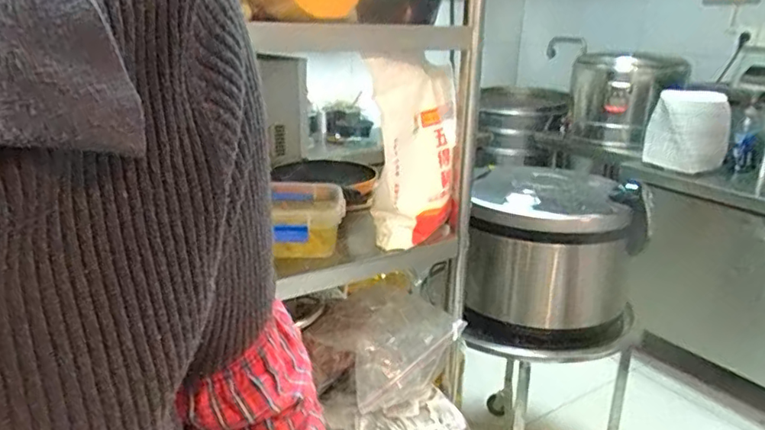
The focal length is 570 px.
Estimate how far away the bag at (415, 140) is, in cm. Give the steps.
Opposite edges: (407, 53), (416, 245)
Actual size ≈ 33.0 cm
Size in pixels = √((416 − 407)² + (245 − 53)²) = 192 px
Depth = focal length × actual size / size in pixels = 570 × 33.0 / 192 = 98.0 cm
